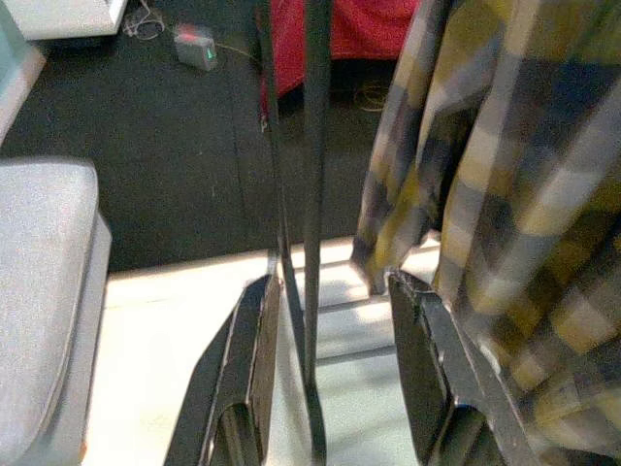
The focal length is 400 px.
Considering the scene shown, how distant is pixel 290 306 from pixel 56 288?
1.368ft

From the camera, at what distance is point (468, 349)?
7.8cm

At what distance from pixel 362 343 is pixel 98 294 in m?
0.54

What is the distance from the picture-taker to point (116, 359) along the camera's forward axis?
834 mm

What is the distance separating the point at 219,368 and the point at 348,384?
30.77 inches

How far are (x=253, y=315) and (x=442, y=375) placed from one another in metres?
0.04

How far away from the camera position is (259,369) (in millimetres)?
79

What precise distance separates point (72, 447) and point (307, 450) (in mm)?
395

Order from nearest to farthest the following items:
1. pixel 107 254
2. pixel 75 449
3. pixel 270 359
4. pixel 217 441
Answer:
pixel 217 441 → pixel 270 359 → pixel 75 449 → pixel 107 254

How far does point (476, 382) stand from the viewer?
0.235 ft

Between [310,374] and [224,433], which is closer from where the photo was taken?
[224,433]

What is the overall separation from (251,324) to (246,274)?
916 millimetres

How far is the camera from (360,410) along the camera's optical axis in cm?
77.1

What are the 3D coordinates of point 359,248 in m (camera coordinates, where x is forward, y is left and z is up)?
(0.672, -0.071, -0.021)

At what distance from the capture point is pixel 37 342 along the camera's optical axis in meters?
0.54

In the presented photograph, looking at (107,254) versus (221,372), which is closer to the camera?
(221,372)

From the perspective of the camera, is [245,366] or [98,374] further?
[98,374]

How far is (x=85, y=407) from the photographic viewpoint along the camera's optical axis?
0.66 metres

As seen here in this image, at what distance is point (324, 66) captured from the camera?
0.863 ft

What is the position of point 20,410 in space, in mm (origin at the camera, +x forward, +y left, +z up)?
(479, 358, -210)

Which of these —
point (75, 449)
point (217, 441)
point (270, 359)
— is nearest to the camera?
point (217, 441)

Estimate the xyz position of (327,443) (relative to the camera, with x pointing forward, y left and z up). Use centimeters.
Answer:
(73.4, -1.9, -38.2)

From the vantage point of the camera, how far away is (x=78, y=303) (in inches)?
24.44
